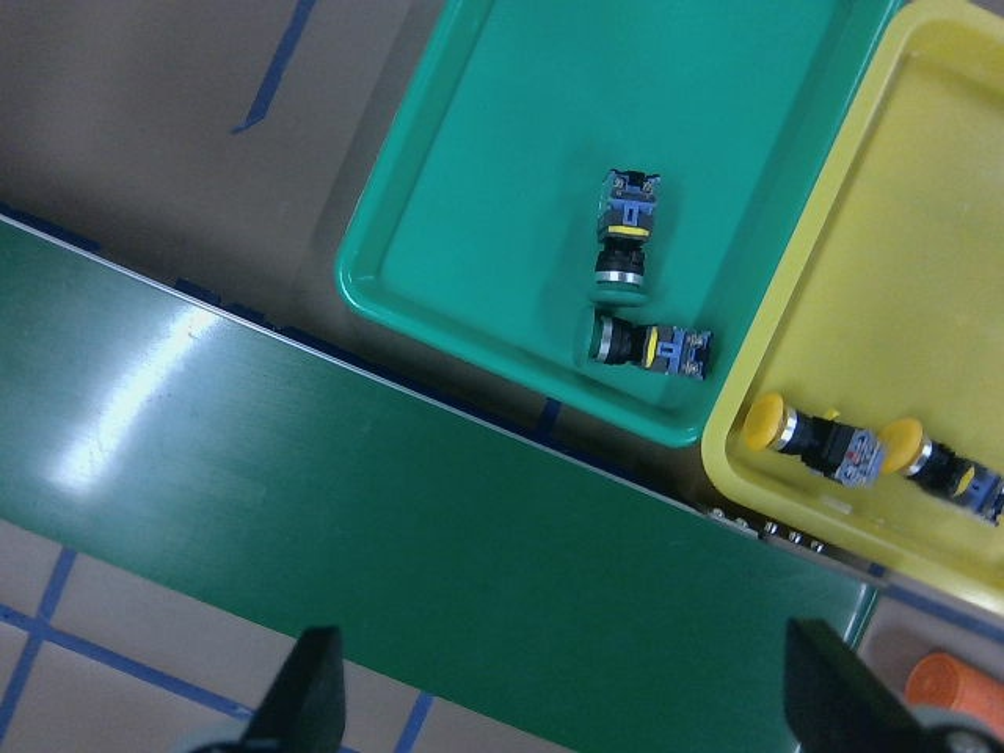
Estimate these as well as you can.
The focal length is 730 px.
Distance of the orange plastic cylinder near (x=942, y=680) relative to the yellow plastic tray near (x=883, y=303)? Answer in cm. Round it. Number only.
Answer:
25
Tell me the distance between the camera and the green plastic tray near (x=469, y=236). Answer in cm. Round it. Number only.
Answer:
46
